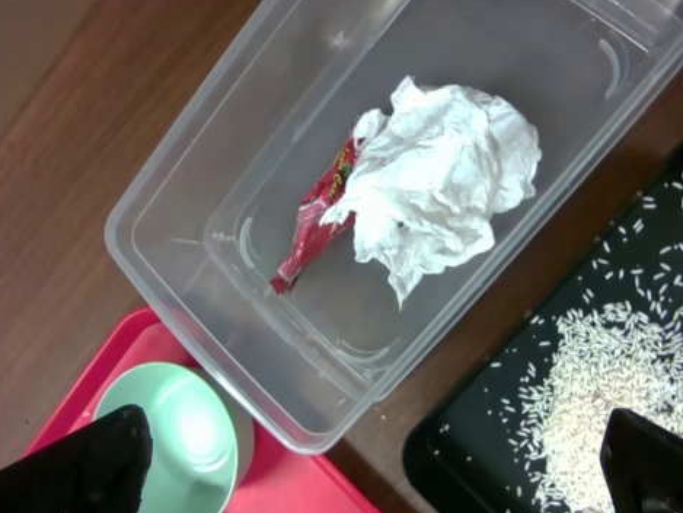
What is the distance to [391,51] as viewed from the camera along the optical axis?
341 mm

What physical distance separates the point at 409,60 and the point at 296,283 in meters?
0.181

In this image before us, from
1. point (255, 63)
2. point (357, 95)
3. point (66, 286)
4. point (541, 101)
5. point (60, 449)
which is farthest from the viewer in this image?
point (66, 286)

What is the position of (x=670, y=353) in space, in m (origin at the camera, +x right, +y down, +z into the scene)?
(0.200, 0.059, 0.270)

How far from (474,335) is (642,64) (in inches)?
8.07

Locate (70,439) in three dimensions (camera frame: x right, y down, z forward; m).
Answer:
(-0.042, 0.029, 0.077)

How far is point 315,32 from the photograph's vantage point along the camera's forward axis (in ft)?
1.011

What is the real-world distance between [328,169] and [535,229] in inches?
5.98

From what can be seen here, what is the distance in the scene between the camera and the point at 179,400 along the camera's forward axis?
14.26 inches

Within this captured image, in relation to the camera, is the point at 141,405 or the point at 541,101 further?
the point at 141,405

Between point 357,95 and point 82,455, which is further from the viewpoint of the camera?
point 357,95

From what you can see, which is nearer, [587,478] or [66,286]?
[587,478]

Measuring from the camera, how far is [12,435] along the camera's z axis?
438 mm

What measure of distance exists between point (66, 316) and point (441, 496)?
1.128 ft

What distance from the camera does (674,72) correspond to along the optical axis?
27.2 cm

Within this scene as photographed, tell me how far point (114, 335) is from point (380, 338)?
0.215 metres

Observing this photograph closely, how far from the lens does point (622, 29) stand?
290mm

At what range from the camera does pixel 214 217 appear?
368mm

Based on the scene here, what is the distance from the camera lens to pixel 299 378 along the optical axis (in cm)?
34.7

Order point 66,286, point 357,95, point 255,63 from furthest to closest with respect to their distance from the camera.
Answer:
point 66,286, point 357,95, point 255,63

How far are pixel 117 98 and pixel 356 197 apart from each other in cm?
25.7

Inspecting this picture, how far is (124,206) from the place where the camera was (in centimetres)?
28.1

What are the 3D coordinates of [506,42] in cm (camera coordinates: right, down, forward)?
(11.3, -14.6, 31.5)
